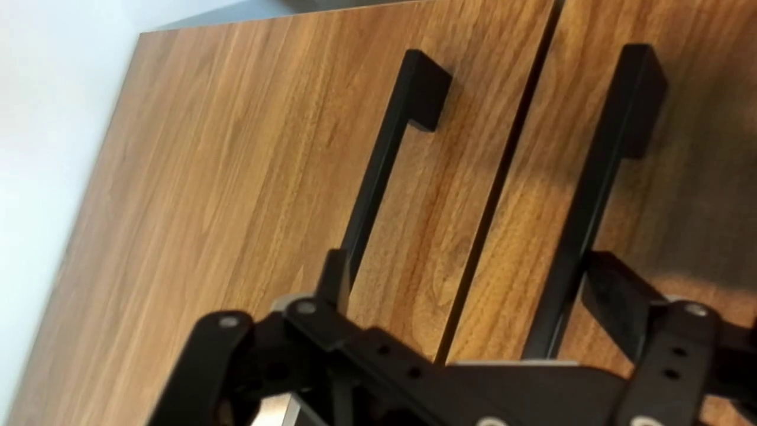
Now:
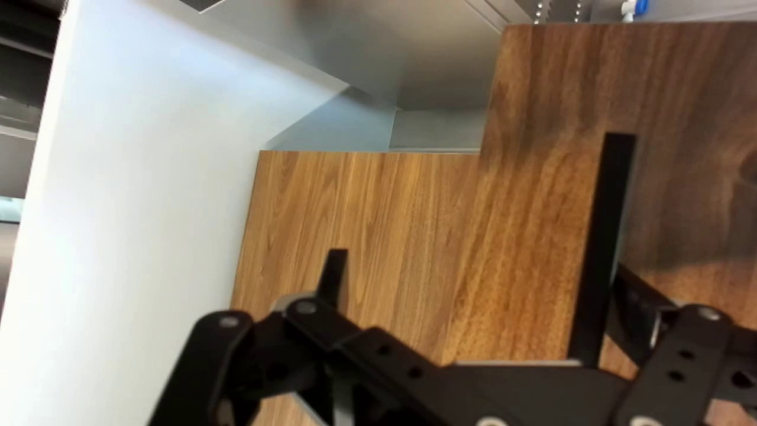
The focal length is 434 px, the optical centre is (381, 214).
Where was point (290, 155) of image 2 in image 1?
[169, 36]
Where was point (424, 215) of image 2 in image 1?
[306, 102]
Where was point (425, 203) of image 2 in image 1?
[311, 85]
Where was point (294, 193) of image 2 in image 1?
[163, 84]
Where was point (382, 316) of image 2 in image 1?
[227, 253]
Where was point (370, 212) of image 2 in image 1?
[242, 103]
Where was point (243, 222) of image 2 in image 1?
[105, 126]
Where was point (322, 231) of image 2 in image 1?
[182, 133]
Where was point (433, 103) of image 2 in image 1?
hidden
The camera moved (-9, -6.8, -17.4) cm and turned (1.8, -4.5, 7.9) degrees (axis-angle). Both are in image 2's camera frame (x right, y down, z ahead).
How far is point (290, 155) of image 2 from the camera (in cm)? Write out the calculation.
Same point in image 1: (169, 36)
Lens distortion: small
Without the rotation = (169, 36) rotated by (-1.8, 4.5, -7.9) degrees = (192, 85)
Disparity in x = 192 - 290 = -98 px
Pixels from centre = 192 - 381 = -189 px
Depth = (focal length * move right - pixels from centre * move ahead) / disparity = (434 * (-9) - (-189) * (-17.4)) / (-98) = (-3906 - 3288.6) / (-98) = -7194.6 / (-98) = 73.4 cm
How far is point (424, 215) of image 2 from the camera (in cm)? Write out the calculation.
Same point in image 1: (306, 102)
Lens distortion: small
Without the rotation = (306, 102) rotated by (-1.8, 4.5, -7.9) degrees = (328, 126)
Disparity in x = 328 - 424 = -96 px
Pixels from centre = 328 - 381 = -53 px
Depth = (focal length * move right - pixels from centre * move ahead) / disparity = (434 * (-9) - (-53) * (-17.4)) / (-96) = (-3906 - 922.2) / (-96) = -4828.2 / (-96) = 50.3 cm
